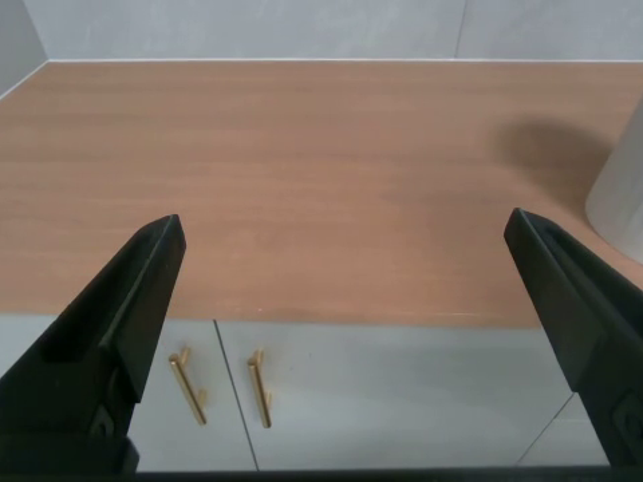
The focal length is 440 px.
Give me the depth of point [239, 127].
59.2 cm
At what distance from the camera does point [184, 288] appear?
37.3 cm
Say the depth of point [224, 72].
74.2 cm
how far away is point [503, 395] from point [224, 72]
64.0 cm
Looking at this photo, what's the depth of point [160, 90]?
68.8 cm
